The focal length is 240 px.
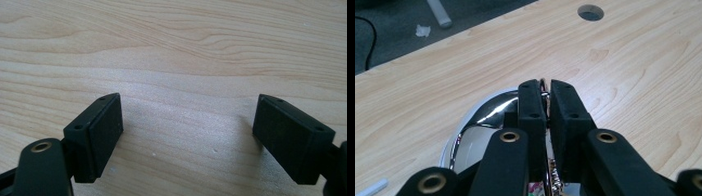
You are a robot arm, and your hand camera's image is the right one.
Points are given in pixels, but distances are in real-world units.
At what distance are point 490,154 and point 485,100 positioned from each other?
13.8 cm

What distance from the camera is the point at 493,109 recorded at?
0.627 feet

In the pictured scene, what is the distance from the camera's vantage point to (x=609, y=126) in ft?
1.039

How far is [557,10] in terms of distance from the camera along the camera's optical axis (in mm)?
443

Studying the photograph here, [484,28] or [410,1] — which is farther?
[410,1]

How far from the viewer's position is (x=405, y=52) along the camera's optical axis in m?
1.216

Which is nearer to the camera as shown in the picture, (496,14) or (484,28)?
(484,28)

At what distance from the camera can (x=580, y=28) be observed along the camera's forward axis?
16.38 inches

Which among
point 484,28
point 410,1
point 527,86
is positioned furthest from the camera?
point 410,1

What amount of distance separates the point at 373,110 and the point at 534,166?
0.319 metres

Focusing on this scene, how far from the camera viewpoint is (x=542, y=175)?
0.279 ft

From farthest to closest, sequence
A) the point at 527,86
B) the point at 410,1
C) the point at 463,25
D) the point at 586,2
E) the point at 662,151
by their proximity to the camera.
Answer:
the point at 410,1
the point at 463,25
the point at 586,2
the point at 662,151
the point at 527,86

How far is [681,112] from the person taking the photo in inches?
13.03

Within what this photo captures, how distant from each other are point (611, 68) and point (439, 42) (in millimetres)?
285

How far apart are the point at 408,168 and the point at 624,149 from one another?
281 mm

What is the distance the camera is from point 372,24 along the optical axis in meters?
1.321

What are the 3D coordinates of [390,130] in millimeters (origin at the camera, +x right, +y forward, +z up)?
(-181, 304, -43)

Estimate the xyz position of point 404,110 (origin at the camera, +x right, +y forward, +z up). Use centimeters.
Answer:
(-17.1, 31.9, -1.8)

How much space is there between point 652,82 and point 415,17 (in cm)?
140.3

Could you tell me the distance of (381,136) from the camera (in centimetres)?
29.8

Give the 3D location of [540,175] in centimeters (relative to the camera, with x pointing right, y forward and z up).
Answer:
(0.4, 8.5, -2.8)

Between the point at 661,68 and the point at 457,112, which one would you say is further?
the point at 661,68

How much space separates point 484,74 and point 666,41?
31.3 cm
